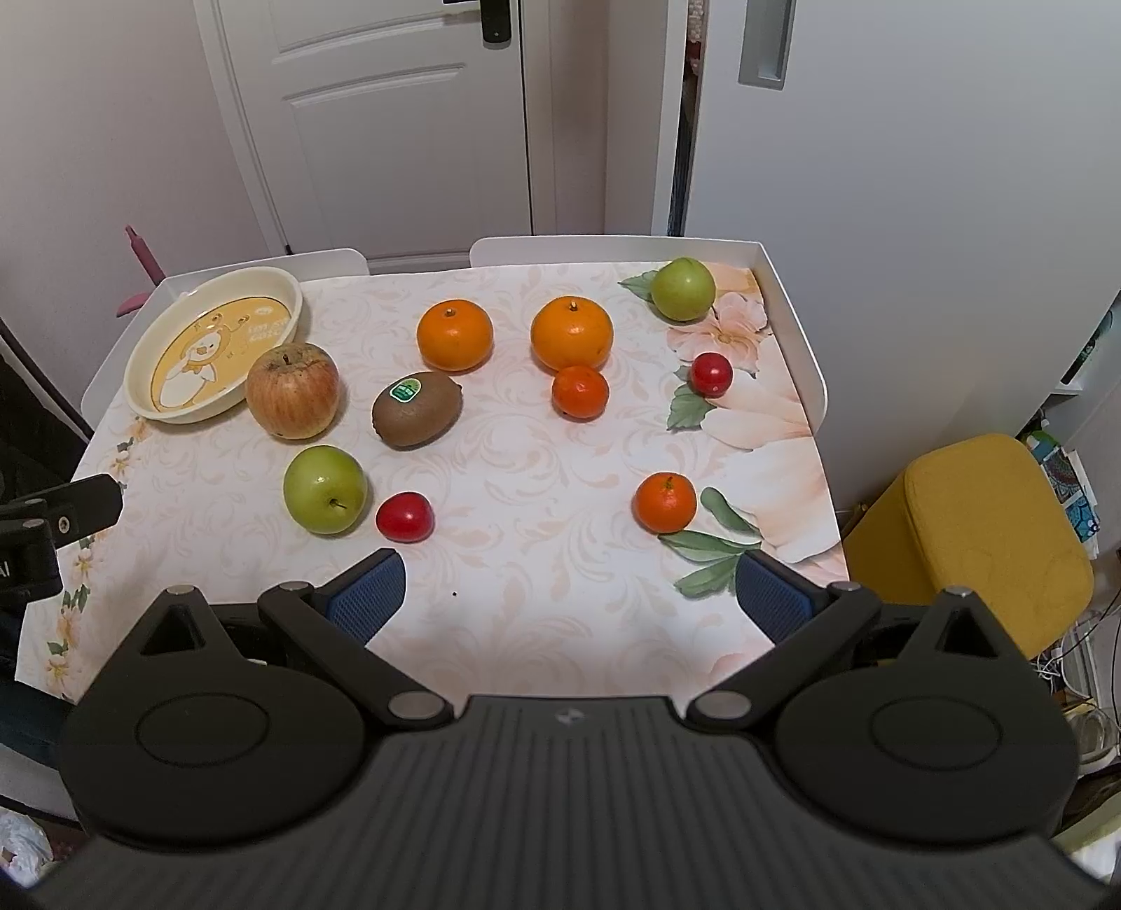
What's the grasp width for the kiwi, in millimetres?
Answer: 62
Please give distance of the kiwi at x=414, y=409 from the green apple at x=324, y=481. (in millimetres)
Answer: 78
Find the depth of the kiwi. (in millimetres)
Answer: 330
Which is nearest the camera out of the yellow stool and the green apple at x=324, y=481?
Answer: green apple
